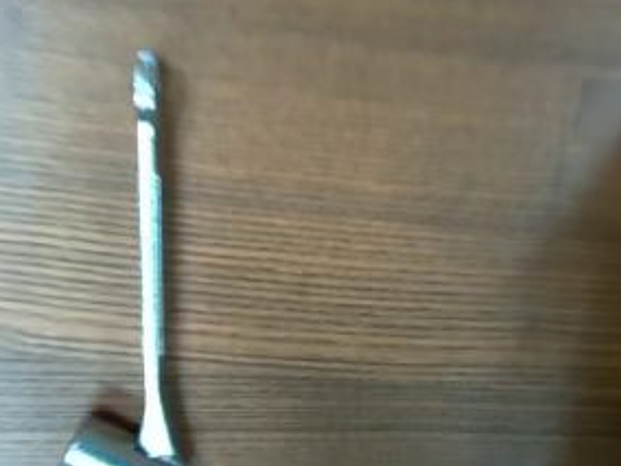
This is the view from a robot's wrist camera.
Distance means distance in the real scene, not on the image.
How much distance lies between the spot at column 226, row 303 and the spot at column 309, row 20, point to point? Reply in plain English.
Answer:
The spot at column 226, row 303 and the spot at column 309, row 20 are 8.6 cm apart.
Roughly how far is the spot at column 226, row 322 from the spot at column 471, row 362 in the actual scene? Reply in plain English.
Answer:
The spot at column 226, row 322 and the spot at column 471, row 362 are 8.0 cm apart.
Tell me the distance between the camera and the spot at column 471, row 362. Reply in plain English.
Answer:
In camera coordinates, the spot at column 471, row 362 has a depth of 22.9 cm.
